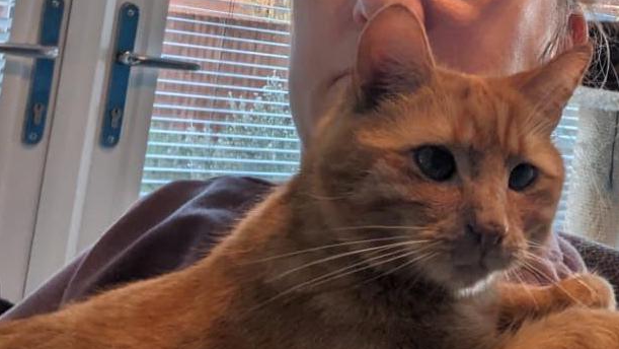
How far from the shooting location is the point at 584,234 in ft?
9.26

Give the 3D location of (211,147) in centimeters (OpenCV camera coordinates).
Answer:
(-30, -8, 277)

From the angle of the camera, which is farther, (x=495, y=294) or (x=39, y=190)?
(x=39, y=190)

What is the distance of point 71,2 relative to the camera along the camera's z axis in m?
2.50

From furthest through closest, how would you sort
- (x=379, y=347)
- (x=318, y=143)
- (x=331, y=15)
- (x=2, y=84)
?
(x=2, y=84), (x=331, y=15), (x=318, y=143), (x=379, y=347)

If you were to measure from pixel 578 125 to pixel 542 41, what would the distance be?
5.65ft

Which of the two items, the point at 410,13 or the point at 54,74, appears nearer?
the point at 410,13

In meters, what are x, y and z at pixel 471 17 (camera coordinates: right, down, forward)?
(0.22, -0.21, 1.18)

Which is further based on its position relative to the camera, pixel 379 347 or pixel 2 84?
pixel 2 84

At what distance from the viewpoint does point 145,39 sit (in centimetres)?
262

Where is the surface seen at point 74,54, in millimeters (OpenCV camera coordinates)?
(-642, -330, 2512)

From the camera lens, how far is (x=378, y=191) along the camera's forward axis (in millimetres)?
896

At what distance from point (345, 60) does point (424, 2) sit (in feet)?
0.54

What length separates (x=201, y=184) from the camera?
5.54ft

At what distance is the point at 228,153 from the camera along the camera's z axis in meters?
2.81

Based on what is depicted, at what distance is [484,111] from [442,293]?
0.19 metres

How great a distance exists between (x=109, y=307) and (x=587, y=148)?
7.28ft

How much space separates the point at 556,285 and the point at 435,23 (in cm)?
40

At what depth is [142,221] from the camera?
1577 millimetres

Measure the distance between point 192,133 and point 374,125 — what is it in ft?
6.06

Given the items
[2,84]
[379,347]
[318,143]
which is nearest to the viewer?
[379,347]

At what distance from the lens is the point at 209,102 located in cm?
276

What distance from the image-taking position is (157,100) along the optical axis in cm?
267
